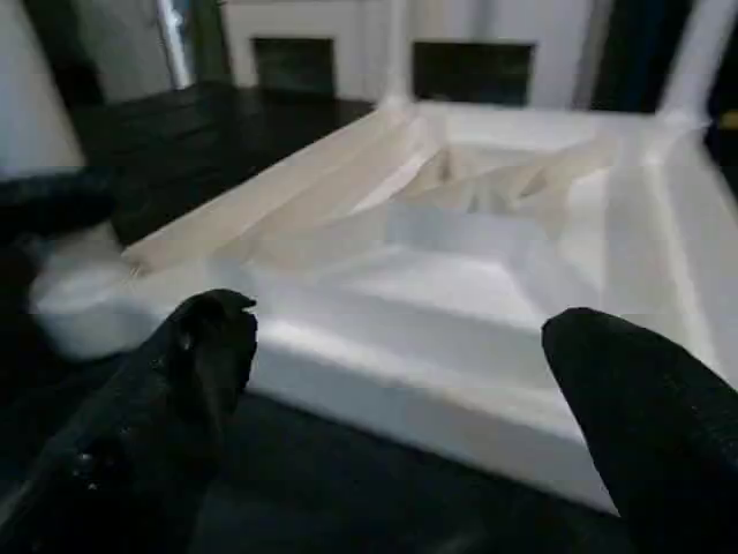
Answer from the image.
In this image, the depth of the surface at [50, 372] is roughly 0.243 meters.
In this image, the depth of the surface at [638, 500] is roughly 0.069 meters.
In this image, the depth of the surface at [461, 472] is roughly 0.186 meters.
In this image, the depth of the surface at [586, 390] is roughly 0.081 meters.
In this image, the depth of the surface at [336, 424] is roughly 0.209 meters.
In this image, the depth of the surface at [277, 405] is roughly 0.219 meters.
